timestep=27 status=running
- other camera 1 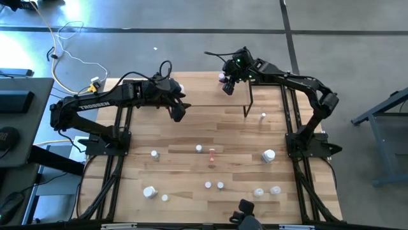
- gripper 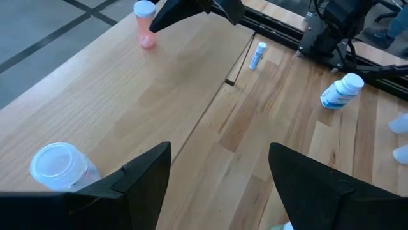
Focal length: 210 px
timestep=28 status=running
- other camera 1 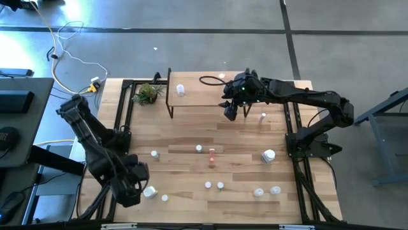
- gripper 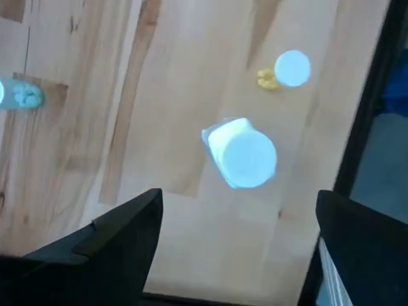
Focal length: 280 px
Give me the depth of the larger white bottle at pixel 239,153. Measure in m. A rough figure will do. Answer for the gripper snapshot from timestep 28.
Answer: 0.17 m
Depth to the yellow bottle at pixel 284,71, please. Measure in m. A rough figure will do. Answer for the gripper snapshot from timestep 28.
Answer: 0.19 m
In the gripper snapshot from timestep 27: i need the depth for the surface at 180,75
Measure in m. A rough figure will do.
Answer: 0.28 m
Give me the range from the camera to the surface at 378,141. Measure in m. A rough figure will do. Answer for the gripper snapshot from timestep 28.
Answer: 0.28 m
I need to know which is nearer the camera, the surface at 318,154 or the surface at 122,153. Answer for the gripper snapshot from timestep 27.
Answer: the surface at 122,153
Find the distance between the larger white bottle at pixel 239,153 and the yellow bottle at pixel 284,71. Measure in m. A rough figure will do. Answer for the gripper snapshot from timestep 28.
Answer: 0.07 m
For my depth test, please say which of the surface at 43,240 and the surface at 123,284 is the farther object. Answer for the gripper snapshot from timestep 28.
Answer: the surface at 43,240
